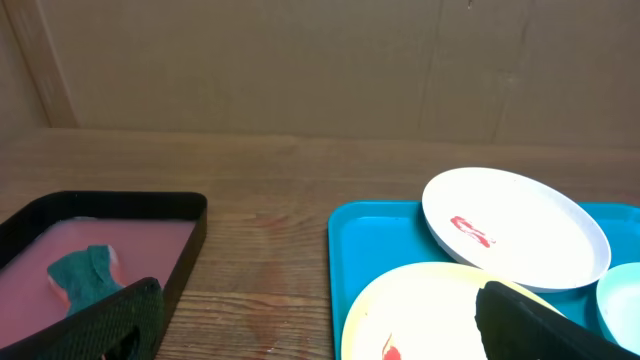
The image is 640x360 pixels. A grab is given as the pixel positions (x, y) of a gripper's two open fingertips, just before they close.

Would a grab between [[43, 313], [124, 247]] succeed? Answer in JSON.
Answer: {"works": false, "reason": "slips"}

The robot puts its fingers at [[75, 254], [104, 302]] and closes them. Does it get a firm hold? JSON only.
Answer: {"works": true}

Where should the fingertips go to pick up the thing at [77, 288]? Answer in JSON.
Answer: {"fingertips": [[37, 275], [128, 282]]}

